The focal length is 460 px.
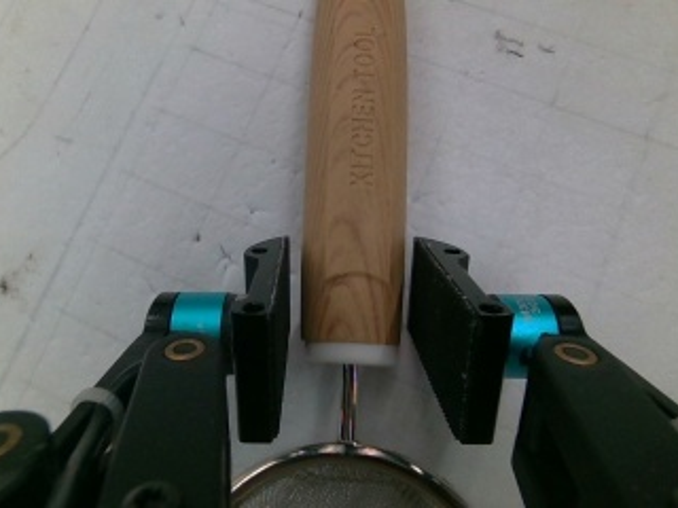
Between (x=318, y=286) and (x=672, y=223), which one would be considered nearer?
(x=318, y=286)

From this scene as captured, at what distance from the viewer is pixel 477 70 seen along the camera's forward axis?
124mm

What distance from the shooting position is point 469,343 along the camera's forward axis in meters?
0.072

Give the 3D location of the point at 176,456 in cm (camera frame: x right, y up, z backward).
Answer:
(-1.7, -2.2, -4.8)

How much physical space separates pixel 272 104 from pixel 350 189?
0.040 meters

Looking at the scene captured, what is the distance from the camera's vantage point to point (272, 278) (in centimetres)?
8.0

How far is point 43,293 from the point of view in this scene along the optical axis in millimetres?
113

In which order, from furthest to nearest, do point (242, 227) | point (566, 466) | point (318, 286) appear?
point (242, 227) > point (318, 286) > point (566, 466)

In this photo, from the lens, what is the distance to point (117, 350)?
0.110 meters

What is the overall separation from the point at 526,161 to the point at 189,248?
0.290 feet

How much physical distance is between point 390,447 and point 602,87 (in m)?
0.106

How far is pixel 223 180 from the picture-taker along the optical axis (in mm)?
118

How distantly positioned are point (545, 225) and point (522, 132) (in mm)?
25

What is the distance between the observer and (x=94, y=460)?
2.23 inches

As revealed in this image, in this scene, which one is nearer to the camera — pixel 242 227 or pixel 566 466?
pixel 566 466

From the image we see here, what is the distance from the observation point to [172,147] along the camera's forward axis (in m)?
0.120

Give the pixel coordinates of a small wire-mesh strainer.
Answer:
(348, 490)

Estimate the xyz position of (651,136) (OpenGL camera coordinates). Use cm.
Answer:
(7.9, 3.0, -12.1)
